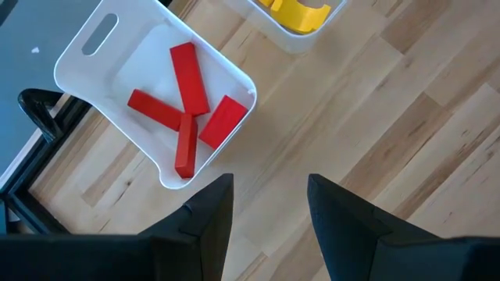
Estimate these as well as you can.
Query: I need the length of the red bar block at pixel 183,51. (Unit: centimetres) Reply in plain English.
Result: The longest measurement of the red bar block at pixel 183,51 is around 9.1 centimetres.
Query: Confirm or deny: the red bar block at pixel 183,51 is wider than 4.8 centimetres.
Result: No.
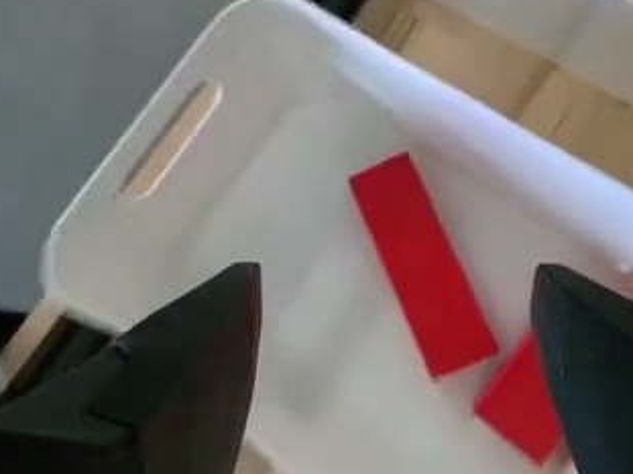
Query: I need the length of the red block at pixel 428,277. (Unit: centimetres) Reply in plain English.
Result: The longest measurement of the red block at pixel 428,277 is around 8.9 centimetres.
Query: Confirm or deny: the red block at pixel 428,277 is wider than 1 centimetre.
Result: Yes.
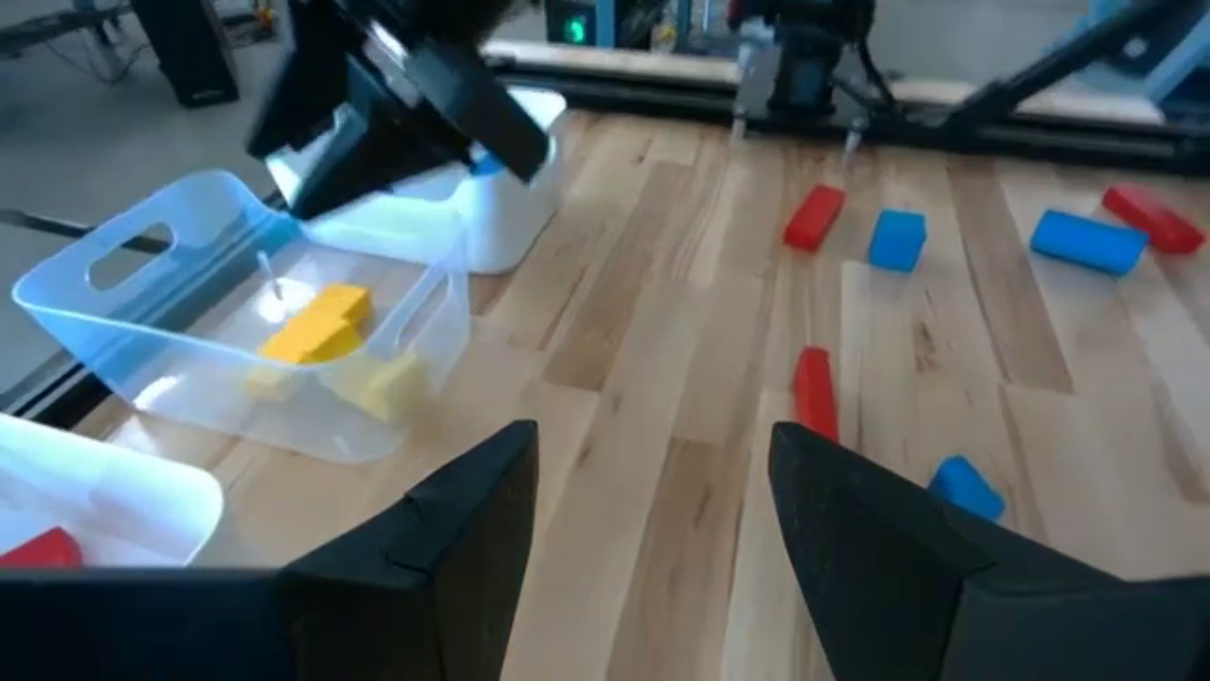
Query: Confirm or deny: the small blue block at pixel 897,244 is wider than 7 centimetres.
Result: No.
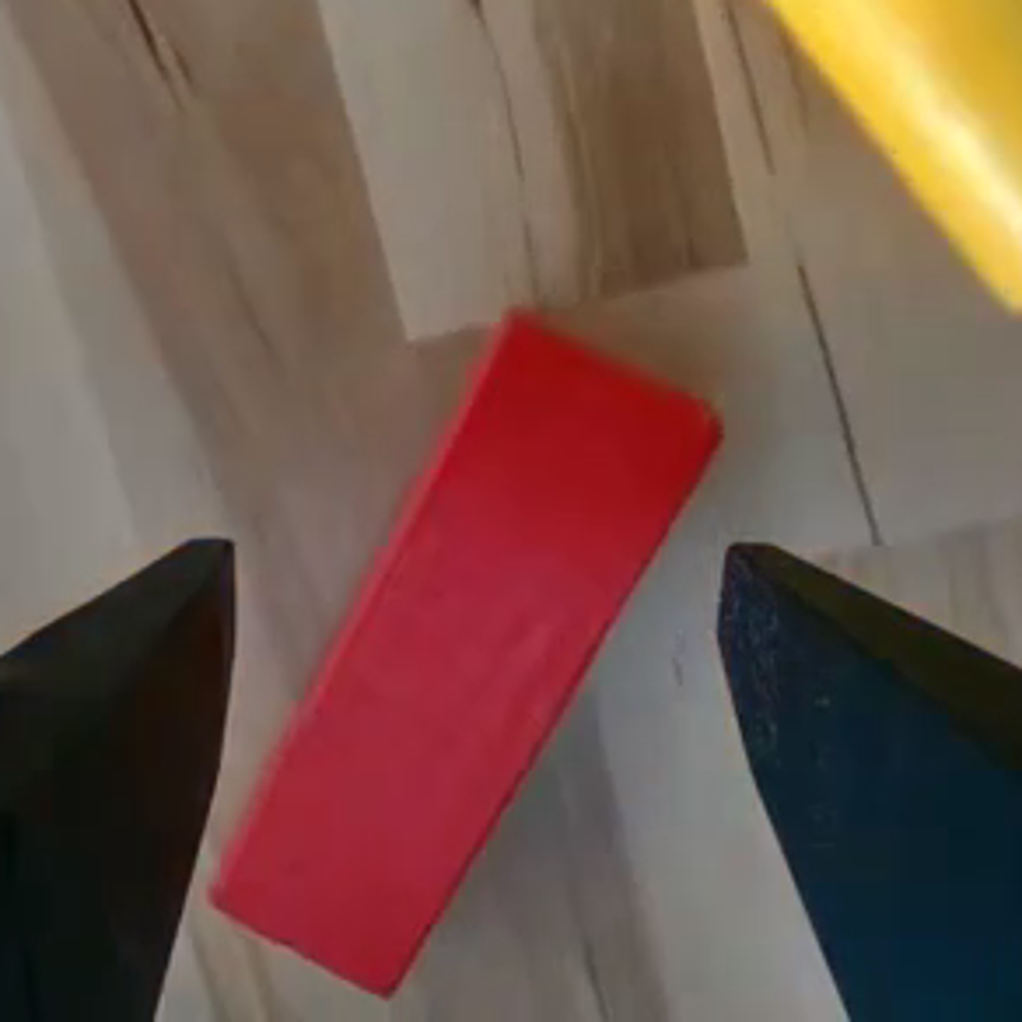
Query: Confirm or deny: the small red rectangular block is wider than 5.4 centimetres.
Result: No.
